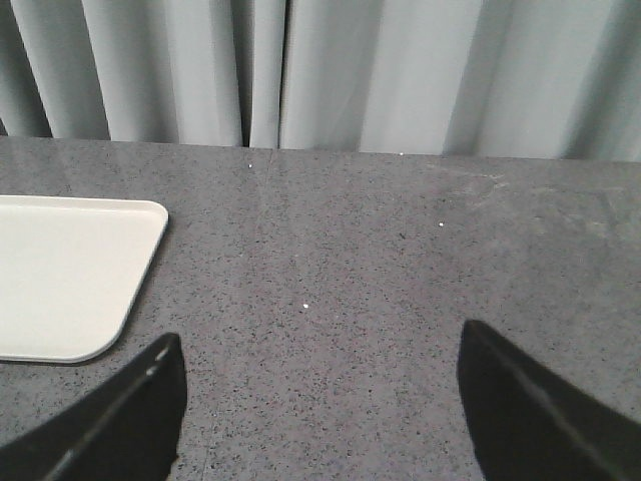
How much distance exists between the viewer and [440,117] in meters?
0.685

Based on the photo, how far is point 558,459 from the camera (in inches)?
2.81

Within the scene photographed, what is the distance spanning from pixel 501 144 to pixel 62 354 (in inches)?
24.37

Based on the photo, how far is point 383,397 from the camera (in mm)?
396

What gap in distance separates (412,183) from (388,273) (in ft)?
0.592

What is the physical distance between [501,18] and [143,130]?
50.4 centimetres

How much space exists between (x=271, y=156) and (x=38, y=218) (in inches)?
11.66

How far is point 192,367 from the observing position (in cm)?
41.1

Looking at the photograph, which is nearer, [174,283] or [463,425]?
[463,425]

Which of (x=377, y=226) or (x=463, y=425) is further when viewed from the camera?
(x=377, y=226)

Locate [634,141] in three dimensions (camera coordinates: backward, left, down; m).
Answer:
(-0.701, -0.447, -0.123)

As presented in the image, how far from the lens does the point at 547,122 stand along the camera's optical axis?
2.277 ft

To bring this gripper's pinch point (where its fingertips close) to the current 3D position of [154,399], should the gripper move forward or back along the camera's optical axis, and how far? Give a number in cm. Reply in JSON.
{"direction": "back", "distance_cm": 2.5}

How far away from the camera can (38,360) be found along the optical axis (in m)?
0.404

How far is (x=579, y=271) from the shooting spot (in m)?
0.524

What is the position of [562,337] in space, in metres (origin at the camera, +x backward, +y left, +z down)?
(-0.452, -0.223, 0.098)

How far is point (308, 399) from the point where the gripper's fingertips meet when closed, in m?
0.294

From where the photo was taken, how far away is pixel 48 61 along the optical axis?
660 mm

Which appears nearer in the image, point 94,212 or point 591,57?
point 94,212

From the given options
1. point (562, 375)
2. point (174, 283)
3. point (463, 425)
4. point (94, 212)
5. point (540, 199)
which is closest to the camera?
point (463, 425)

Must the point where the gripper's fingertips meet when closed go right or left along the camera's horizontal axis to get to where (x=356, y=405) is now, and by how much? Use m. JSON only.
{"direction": "right", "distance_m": 0.027}

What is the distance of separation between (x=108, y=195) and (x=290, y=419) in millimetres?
371

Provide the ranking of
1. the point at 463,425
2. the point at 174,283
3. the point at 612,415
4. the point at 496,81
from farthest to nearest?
the point at 496,81 > the point at 174,283 > the point at 463,425 > the point at 612,415

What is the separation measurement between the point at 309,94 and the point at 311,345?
36.4 centimetres

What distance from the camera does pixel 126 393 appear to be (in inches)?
3.36

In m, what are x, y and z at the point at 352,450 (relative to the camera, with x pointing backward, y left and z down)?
(-0.360, -0.025, 0.161)

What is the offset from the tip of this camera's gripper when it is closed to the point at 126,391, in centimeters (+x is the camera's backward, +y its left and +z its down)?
(3.1, 3.6, -0.4)
